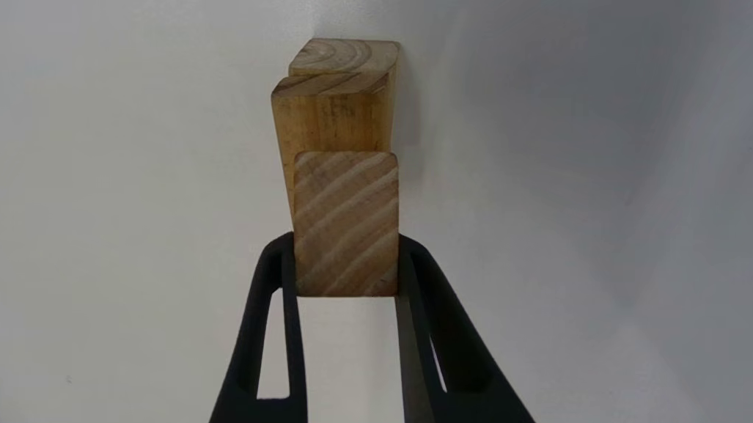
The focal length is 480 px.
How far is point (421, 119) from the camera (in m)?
0.159
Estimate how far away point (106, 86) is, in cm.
18.2
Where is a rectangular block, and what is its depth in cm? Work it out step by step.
Location: (345, 219)
Edges: (344, 151), (344, 296)
Size in the image = 296 - 151 = 145 px
True size ≈ 3.2 cm
Distance = focal length * true size / size in the image = 480 * 3.2 / 145 = 10.6 cm
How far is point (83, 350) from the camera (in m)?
0.319
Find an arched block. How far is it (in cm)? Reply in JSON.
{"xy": [329, 110], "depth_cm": 11.8}
